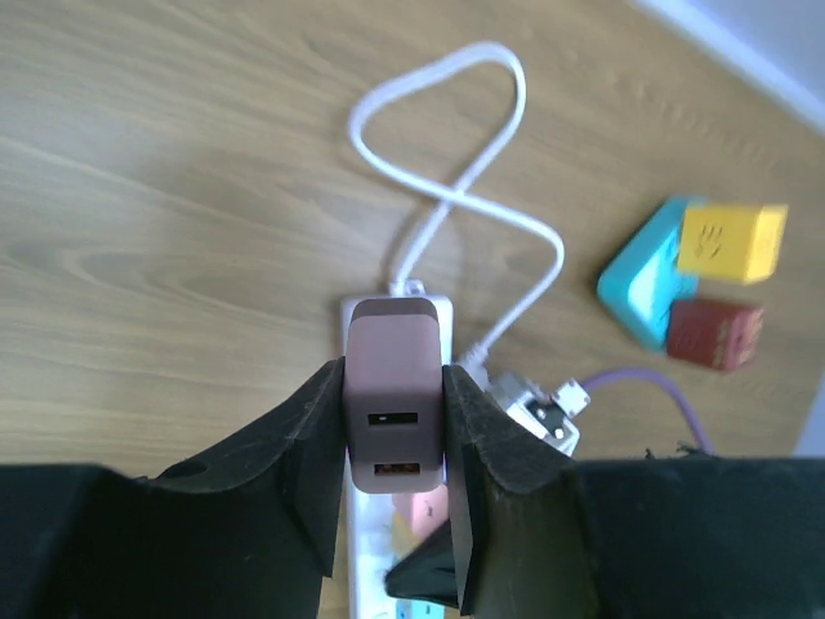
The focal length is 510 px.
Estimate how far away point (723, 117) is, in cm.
51.0
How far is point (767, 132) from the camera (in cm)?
54.3
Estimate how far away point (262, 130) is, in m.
0.328
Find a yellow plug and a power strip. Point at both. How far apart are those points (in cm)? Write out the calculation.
Yellow plug: pixel (731, 241), depth ~ 41.8 cm
Power strip: pixel (370, 512), depth ~ 39.0 cm
Offset across the image ~ 36.8 cm
Depth offset = 41.8 - 39.0 = 2.8 cm
Total distance = sqrt(offset across the image**2 + depth offset**2) = sqrt(36.8**2 + 2.8**2) = 36.9 cm
